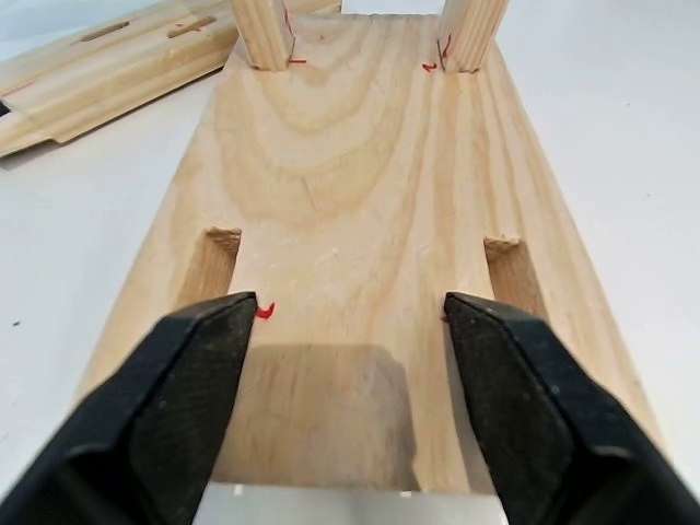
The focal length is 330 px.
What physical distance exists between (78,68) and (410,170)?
0.21 m

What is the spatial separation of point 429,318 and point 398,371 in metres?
0.02

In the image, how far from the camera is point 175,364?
6.0cm

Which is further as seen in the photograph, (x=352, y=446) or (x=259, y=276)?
(x=259, y=276)

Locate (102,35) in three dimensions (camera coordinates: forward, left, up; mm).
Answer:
(217, 164, 165)

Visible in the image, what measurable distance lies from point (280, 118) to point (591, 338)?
0.14 metres

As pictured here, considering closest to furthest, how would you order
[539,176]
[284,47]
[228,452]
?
[228,452] → [539,176] → [284,47]

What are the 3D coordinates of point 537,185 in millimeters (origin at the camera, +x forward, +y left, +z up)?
(130, -74, 38)

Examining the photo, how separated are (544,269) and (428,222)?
0.04 meters

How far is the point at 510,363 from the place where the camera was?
65 millimetres

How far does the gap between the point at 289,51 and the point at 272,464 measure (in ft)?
0.61

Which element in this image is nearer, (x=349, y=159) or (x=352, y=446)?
(x=352, y=446)

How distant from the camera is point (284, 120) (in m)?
0.15

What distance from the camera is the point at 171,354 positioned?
0.06m

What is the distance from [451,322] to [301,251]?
0.05m

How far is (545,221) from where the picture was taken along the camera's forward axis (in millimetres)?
121

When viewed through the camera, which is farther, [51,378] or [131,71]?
[131,71]

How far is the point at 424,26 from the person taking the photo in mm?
190

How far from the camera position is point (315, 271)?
0.354 feet

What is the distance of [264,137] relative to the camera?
0.14 meters

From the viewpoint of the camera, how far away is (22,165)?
0.620ft

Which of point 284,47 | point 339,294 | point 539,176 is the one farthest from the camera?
point 284,47

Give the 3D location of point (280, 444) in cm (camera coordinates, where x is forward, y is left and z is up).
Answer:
(8.3, 1.7, -4.0)
